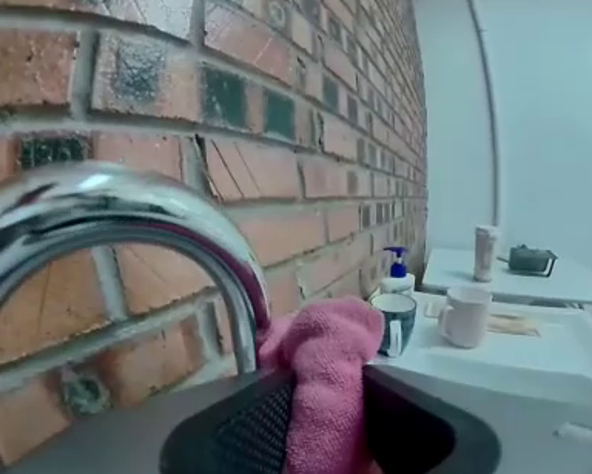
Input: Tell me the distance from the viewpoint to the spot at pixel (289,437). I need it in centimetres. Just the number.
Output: 7.5
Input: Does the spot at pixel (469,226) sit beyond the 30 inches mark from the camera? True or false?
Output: true
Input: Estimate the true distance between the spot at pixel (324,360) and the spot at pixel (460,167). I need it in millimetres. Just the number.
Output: 1354
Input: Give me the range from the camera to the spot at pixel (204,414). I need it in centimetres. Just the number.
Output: 5.5
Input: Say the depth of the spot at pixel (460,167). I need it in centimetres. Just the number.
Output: 104.7
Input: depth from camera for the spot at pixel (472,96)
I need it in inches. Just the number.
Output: 37.1
